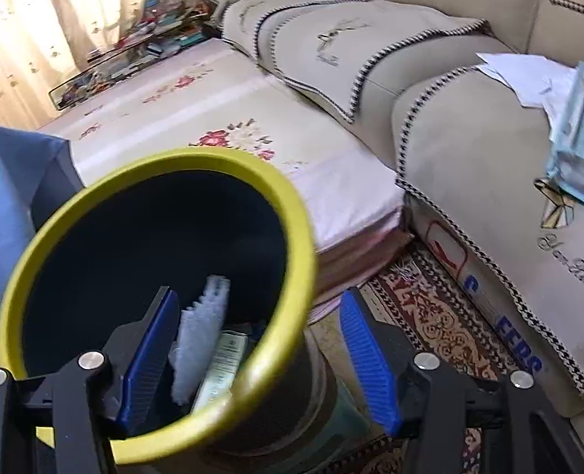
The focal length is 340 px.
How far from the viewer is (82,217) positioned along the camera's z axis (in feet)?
0.830

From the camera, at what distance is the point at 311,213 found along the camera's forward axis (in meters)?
0.832

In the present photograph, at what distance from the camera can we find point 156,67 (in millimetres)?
1923

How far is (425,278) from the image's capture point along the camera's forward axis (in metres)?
0.864

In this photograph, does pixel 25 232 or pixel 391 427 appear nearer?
pixel 391 427

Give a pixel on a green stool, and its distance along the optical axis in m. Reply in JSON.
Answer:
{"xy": [328, 435], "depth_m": 0.455}

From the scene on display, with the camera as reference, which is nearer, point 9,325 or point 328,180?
point 9,325

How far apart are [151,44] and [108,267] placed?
7.630 feet

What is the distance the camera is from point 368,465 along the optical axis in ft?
1.989

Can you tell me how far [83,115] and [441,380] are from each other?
2.260 meters

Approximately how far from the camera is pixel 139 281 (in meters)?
0.304

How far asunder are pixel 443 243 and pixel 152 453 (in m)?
0.766

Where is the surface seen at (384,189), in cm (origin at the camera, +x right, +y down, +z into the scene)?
(23.0, -11.4, 82.6)

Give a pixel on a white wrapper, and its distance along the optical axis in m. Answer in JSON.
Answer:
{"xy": [201, 335], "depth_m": 0.309}

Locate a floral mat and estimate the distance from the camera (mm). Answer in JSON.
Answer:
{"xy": [217, 135], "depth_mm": 1163}

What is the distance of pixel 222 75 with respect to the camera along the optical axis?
1530 mm

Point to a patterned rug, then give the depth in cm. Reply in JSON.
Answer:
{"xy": [434, 324], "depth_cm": 78.2}

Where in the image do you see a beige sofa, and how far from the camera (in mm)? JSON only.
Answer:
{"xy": [484, 113], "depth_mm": 518}

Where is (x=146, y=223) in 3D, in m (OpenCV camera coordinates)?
(-0.128, -0.011, 0.283)

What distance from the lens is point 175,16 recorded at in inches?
78.63

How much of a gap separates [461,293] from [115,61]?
2.502 meters

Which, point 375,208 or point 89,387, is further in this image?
point 375,208
